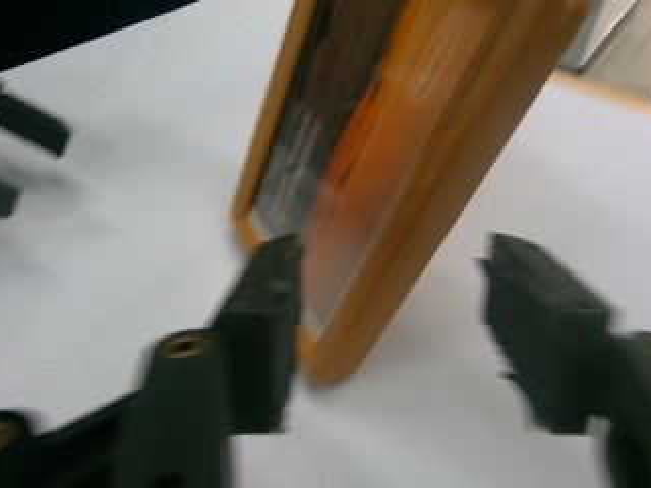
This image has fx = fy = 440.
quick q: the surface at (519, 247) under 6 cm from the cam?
Nope
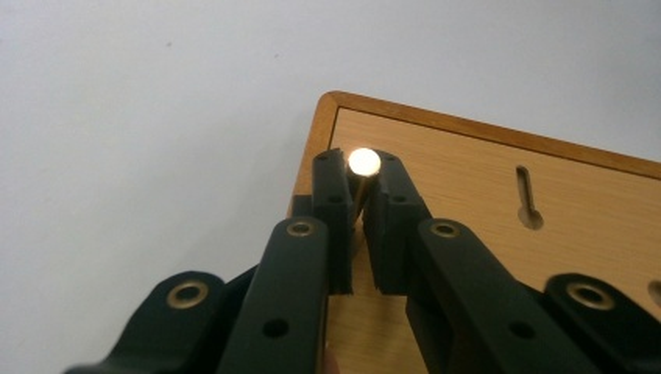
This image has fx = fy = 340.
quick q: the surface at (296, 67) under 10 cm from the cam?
Nope
